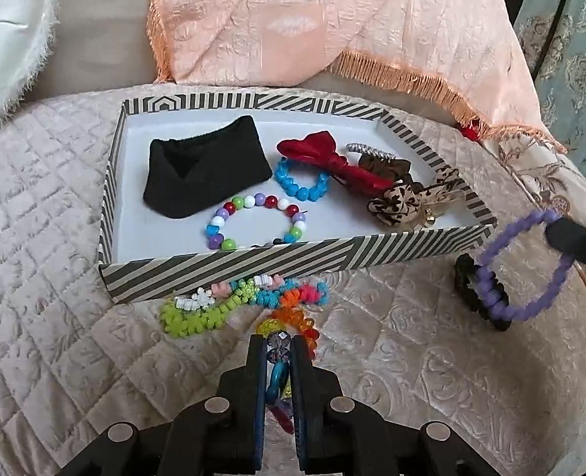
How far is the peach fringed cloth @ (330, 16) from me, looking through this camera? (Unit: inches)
Its depth is about 15.6 inches.
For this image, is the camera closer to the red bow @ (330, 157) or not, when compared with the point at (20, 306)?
No
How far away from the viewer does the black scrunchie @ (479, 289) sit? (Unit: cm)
Roughly 20.2 centimeters.
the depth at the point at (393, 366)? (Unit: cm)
The depth is 16.8 centimeters.
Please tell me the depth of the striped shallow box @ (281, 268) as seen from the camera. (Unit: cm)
Maybe 18.2 centimeters.
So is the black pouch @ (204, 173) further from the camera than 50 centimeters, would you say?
No
